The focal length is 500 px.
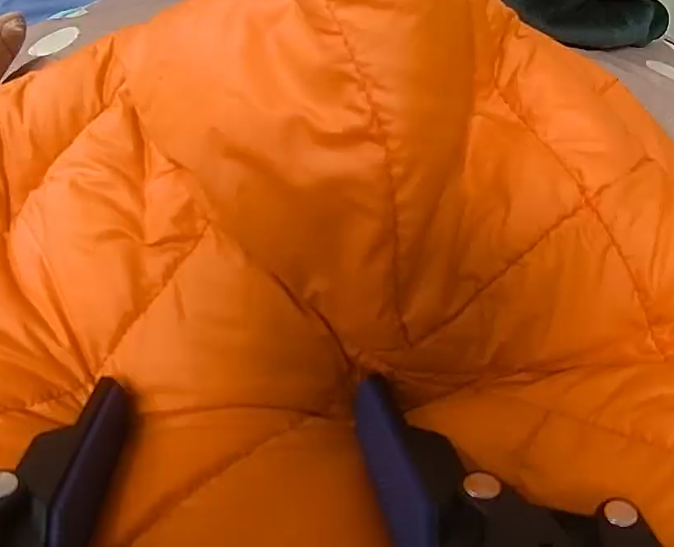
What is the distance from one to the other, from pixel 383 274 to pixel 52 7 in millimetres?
898

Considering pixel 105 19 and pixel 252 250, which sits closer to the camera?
pixel 252 250

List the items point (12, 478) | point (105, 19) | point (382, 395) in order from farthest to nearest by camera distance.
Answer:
point (105, 19) > point (382, 395) > point (12, 478)

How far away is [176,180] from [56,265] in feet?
0.122

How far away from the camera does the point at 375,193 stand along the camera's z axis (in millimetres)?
113

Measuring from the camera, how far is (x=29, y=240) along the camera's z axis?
114 mm

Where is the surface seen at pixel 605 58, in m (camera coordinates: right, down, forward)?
(0.207, -0.154, 0.313)

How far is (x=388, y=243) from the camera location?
116mm

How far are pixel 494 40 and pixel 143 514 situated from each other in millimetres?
145

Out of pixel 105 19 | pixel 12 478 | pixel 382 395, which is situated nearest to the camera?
pixel 12 478

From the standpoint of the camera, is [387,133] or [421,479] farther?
[387,133]

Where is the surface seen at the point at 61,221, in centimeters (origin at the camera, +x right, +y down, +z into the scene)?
(-6.9, -1.3, 11.4)

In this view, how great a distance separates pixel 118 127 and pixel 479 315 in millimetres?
106

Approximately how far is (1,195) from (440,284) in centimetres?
12.2

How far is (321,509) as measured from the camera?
0.286 ft

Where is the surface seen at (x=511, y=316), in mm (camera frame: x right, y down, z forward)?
(43, 10, 120)

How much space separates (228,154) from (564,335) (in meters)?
0.094

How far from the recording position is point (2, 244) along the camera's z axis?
0.378 feet

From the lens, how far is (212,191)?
0.118 meters

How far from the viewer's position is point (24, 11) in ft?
2.198

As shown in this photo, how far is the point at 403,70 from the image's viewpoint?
114mm

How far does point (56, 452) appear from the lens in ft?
0.245
